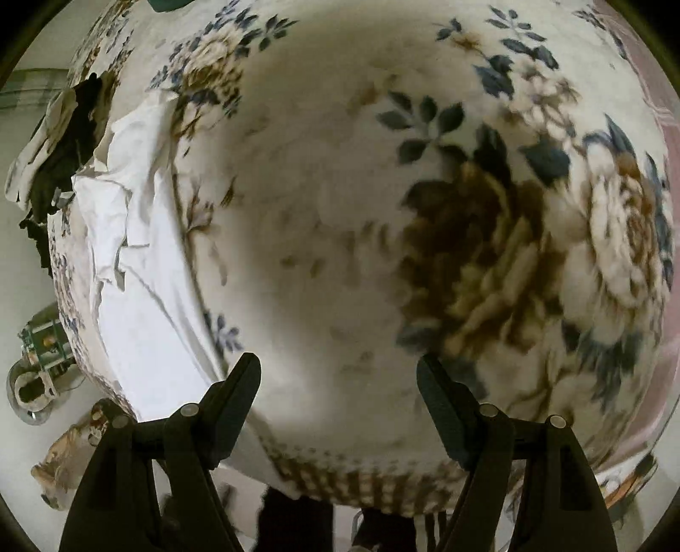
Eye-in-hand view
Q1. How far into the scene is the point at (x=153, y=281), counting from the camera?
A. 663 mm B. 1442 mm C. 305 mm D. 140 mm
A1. C

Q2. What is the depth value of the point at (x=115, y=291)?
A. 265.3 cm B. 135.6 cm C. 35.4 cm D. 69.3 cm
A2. C

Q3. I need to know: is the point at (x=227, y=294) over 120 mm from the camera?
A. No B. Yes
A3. B

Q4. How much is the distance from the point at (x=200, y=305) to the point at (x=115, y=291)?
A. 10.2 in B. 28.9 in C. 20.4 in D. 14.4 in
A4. A

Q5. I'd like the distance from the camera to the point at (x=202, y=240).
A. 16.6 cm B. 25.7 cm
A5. B

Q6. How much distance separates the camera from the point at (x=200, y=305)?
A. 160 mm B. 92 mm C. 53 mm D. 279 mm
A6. D

